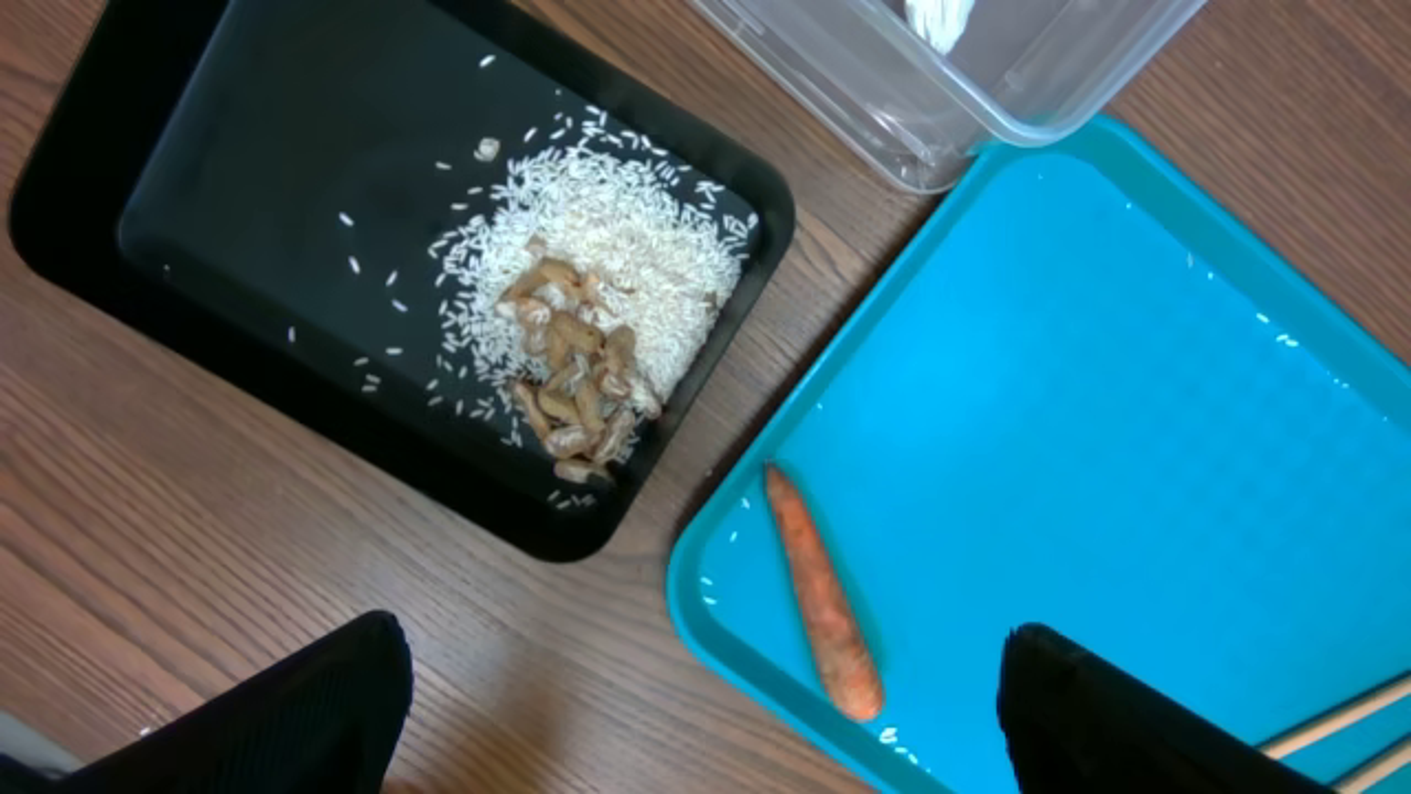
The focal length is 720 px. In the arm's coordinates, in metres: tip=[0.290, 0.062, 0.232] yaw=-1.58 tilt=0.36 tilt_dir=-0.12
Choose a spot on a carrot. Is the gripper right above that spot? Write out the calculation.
Carrot: pixel (834, 636)
Going straight down, the gripper lands at: (683, 425)
Offset right in the image ≈ 0.068 m
Offset up in the image ≈ -0.094 m
Image right, in the arm's axes = (cos(yaw), sin(yaw)) = (cos(-1.58), sin(-1.58)) = (-0.009, -1.000)
Image up, in the arm's axes = (-sin(yaw), cos(yaw)) = (1.000, -0.009)
Move = offset right * image right + offset up * image up = 0.068 * (-0.009, -1.000) + (-0.094) * (1.000, -0.009) = (-0.095, -0.067) m
Target = tip + move = (0.290, 0.062) + (-0.095, -0.067) = (0.195, -0.005) m
Distance to move = sqrt((-0.095)^2 + (-0.067)^2) = 0.116 m
Lined up (within 0.02 m)? 0.116 >= 0.02, so no
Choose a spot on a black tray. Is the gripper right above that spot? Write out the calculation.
Black tray: pixel (188, 186)
Going straight down, the gripper lands at: (683, 425)
Offset right in the image ≈ -0.220 m
Offset up in the image ≈ 0.101 m
Image right, in the arm's axes = (cos(yaw), sin(yaw)) = (cos(-1.58), sin(-1.58)) = (-0.009, -1.000)
Image up, in the arm's axes = (-sin(yaw), cos(yaw)) = (1.000, -0.009)
Move = offset right * image right + offset up * image up = -0.220 * (-0.009, -1.000) + 0.101 * (1.000, -0.009) = (0.103, 0.219) m
Target = tip + move = (0.290, 0.062) + (0.103, 0.219) = (0.393, 0.281) m
Distance to move = sqrt(0.103^2 + 0.219^2) = 0.242 m
Lined up (within 0.02 m)? 0.242 >= 0.02, so no
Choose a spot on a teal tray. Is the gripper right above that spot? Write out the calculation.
Teal tray: pixel (1090, 440)
Going straight down, the gripper lands at: (683, 425)
Offset right in the image ≈ 0.192 m
Offset up in the image ≈ -0.008 m
Image right, in the arm's axes = (cos(yaw), sin(yaw)) = (cos(-1.58), sin(-1.58)) = (-0.009, -1.000)
Image up, in the arm's axes = (-sin(yaw), cos(yaw)) = (1.000, -0.009)
Move = offset right * image right + offset up * image up = 0.192 * (-0.009, -1.000) + (-0.008) * (1.000, -0.009) = (-0.010, -0.192) m
Target = tip + move = (0.290, 0.062) + (-0.010, -0.192) = (0.280, -0.130) m
Distance to move = sqrt((-0.010)^2 + (-0.192)^2) = 0.192 m
Lined up (within 0.02 m)? 0.192 >= 0.02, so no
